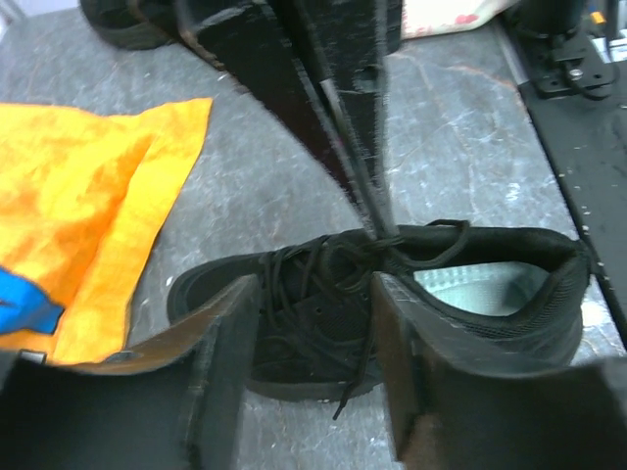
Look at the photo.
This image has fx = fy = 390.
[INFO] the shoe at pixel (328, 308) depth from viewpoint (centimeters): 22.3
